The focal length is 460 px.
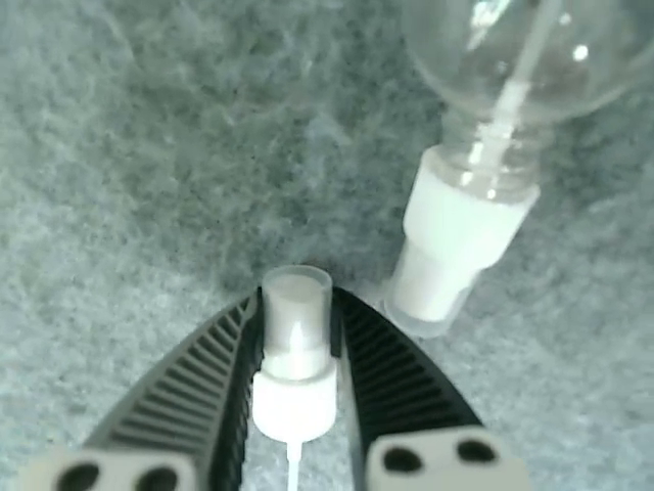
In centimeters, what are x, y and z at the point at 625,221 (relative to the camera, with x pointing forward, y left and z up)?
(11.5, -7.4, 0.7)

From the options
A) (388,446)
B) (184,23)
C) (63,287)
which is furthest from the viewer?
(63,287)

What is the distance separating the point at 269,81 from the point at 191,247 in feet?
0.15

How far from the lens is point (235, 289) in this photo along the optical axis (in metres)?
0.13

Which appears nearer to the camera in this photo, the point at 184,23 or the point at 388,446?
the point at 388,446

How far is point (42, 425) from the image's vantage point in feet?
0.49

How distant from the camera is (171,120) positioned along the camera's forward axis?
0.355 ft

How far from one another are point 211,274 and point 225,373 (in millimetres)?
35

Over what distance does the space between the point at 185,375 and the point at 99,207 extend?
52 millimetres

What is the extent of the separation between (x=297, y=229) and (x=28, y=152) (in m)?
0.07

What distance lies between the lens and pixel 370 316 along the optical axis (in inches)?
4.46

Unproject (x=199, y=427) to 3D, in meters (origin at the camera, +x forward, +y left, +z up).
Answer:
(0.085, 0.023, -0.032)

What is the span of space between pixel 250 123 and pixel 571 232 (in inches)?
3.30

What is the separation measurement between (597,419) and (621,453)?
1.7cm

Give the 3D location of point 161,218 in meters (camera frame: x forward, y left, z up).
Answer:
(0.118, 0.042, 0.008)

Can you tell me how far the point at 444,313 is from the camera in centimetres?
11.2

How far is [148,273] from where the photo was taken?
0.12m

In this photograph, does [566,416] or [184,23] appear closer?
[184,23]

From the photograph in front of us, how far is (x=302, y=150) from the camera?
0.11 meters

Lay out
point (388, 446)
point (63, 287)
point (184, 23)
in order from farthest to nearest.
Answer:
1. point (63, 287)
2. point (184, 23)
3. point (388, 446)

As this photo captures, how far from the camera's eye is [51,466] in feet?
0.23

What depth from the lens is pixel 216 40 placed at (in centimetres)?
10.1

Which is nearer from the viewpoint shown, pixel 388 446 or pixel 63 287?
pixel 388 446
